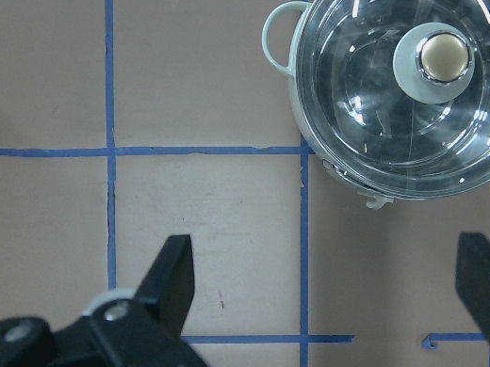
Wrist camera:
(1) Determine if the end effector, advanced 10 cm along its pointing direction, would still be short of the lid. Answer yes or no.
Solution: yes
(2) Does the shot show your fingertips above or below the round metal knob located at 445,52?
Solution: below
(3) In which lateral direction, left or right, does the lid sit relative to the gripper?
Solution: right
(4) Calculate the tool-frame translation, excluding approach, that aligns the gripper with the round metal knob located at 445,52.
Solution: 10.4 cm to the right, then 6.7 cm up
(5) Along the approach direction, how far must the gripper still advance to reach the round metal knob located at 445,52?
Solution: 20.7 cm
